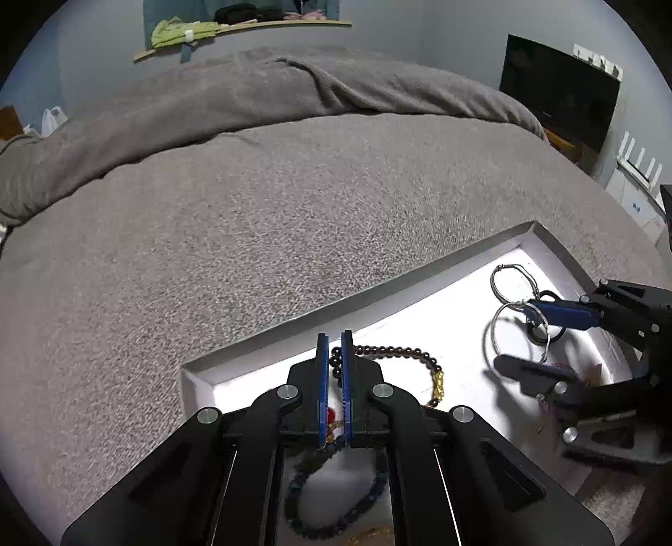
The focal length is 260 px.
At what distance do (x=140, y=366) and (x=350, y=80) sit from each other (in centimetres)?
53.7

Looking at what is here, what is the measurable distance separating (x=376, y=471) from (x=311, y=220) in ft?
0.65

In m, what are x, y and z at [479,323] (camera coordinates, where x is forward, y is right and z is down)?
(0.159, 0.100, 0.032)

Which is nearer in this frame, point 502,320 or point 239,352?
point 239,352

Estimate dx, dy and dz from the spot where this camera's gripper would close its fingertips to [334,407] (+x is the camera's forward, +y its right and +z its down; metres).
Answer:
(0.000, -0.001, 0.037)

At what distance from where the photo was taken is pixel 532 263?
0.628ft

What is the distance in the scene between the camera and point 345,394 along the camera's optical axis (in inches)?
3.31

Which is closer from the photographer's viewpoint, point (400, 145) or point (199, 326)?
point (199, 326)

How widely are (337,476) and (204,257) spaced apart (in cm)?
19.0

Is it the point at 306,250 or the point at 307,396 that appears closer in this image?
the point at 307,396

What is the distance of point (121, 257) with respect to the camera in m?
0.20

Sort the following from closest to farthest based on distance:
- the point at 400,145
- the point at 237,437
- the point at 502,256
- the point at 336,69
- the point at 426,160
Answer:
the point at 237,437 < the point at 502,256 < the point at 426,160 < the point at 400,145 < the point at 336,69

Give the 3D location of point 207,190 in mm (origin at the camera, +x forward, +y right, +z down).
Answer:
(265, -151, -102)

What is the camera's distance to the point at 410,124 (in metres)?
0.41

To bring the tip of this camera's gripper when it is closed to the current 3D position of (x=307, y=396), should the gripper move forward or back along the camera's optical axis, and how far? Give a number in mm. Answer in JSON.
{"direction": "back", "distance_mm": 48}

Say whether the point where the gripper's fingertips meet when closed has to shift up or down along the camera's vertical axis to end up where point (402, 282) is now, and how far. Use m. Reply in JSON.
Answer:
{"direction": "up", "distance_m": 0.032}

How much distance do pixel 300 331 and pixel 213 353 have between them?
0.157 feet

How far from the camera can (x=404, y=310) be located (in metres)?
0.17

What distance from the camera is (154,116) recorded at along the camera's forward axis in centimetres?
32.3

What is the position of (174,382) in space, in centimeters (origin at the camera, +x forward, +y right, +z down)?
(13.4, -10.5, 6.8)

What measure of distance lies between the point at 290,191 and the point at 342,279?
12.6 centimetres

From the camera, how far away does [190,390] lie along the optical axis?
109 mm

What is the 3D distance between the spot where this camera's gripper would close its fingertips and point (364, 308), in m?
0.03

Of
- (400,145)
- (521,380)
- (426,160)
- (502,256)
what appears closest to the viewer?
(521,380)

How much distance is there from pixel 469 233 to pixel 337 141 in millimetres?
233

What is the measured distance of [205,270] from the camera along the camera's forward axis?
19.2cm

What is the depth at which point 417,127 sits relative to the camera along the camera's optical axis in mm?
395
